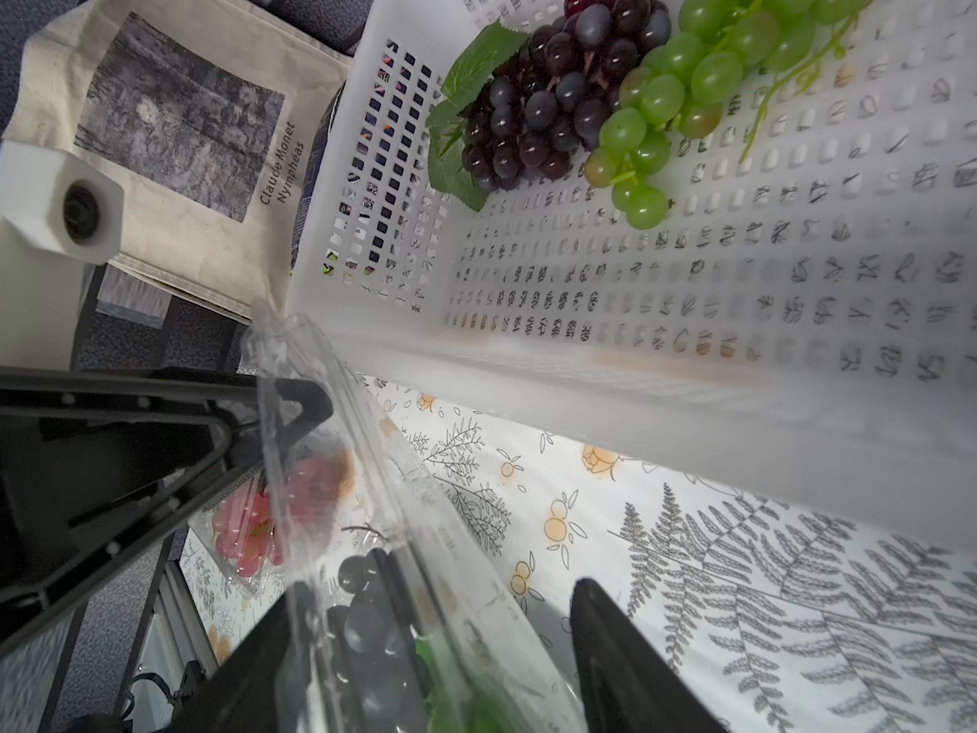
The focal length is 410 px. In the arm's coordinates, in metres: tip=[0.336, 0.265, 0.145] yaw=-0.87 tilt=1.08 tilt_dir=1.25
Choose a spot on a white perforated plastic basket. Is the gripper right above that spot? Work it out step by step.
White perforated plastic basket: pixel (779, 344)
Where the gripper would land: (647, 579)
Error right in the image ≈ 0.069 m
Error up in the image ≈ 0.085 m
Image right, in the arm's axes = (cos(yaw), sin(yaw)) = (cos(-0.87), sin(-0.87)) = (0.645, -0.764)
Image up, in the arm's axes = (-sin(yaw), cos(yaw)) = (0.764, 0.645)
Move = error right * image right + error up * image up = 0.069 * (0.645, -0.764) + 0.085 * (0.764, 0.645) = (0.109, 0.002) m
Target = tip + move = (0.336, 0.265) + (0.109, 0.002) = (0.445, 0.267) m
Distance to move = sqrt(0.109^2 + 0.002^2) = 0.109 m
Lined up (within 0.02 m)? 0.109 >= 0.02, so no
